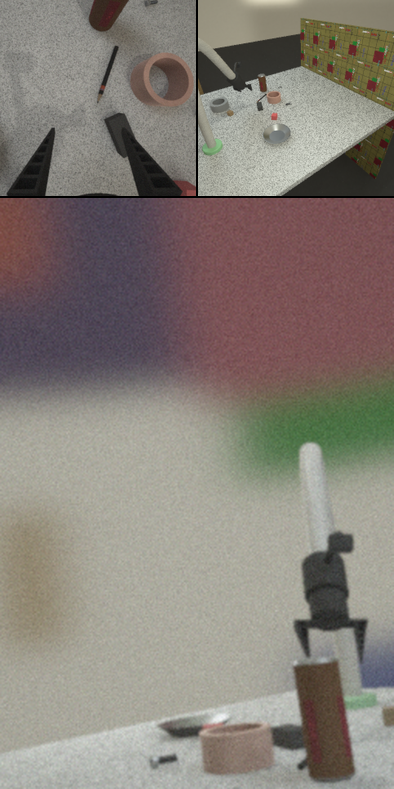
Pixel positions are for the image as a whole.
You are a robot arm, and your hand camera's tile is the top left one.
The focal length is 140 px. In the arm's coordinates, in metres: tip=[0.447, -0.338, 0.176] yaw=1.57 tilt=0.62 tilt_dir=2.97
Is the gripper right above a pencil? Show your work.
Pencil: pixel (107, 73)
Where the gripper would land, going straight down: (77, 118)
Gap right in the picture ~ 0.059 m
Gap up in the picture ~ 0.087 m
Picture right, in the arm's axes = (cos(yaw), sin(yaw)) = (cos(1.57), sin(1.57)) = (0.001, 1.000)
Picture up, in the arm's axes = (-sin(yaw), cos(yaw)) = (-1.000, 0.001)
Move = gap right * picture right + gap up * picture up = 0.059 * (0.001, 1.000) + 0.087 * (-1.000, 0.001) = (-0.087, 0.059) m
Target = tip + move = (0.447, -0.338) + (-0.087, 0.059) = (0.360, -0.279) m
Length of the move = sqrt((-0.087)**2 + 0.059**2) = 0.105 m
Lined up (within 0.02 m)? 0.105 >= 0.02, so no
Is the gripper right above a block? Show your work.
Block: pixel (115, 131)
Where the gripper would land, going straight down: (77, 118)
Gap right in the picture ~ 0.062 m
Gap up in the picture ~ -0.019 m
Picture right, in the arm's axes = (cos(yaw), sin(yaw)) = (cos(1.57), sin(1.57)) = (0.001, 1.000)
Picture up, in the arm's axes = (-sin(yaw), cos(yaw)) = (-1.000, 0.001)
Move = gap right * picture right + gap up * picture up = 0.062 * (0.001, 1.000) + (-0.019) * (-1.000, 0.001) = (0.019, 0.062) m
Target = tip + move = (0.447, -0.338) + (0.019, 0.062) = (0.466, -0.276) m
Length of the move = sqrt(0.019**2 + 0.062**2) = 0.065 m
Lined up (within 0.02 m)? 0.065 >= 0.02, so no
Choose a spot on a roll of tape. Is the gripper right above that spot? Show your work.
Roll of tape: pixel (174, 77)
Where the gripper would land, going straight down: (77, 118)
Gap right in the picture ~ 0.194 m
Gap up in the picture ~ 0.078 m
Picture right, in the arm's axes = (cos(yaw), sin(yaw)) = (cos(1.57), sin(1.57)) = (0.001, 1.000)
Picture up, in the arm's axes = (-sin(yaw), cos(yaw)) = (-1.000, 0.001)
Move = gap right * picture right + gap up * picture up = 0.194 * (0.001, 1.000) + 0.078 * (-1.000, 0.001) = (-0.078, 0.194) m
Target = tip + move = (0.447, -0.338) + (-0.078, 0.194) = (0.369, -0.144) m
Length of the move = sqrt((-0.078)**2 + 0.194**2) = 0.209 m
Lined up (within 0.02 m)? 0.209 >= 0.02, so no
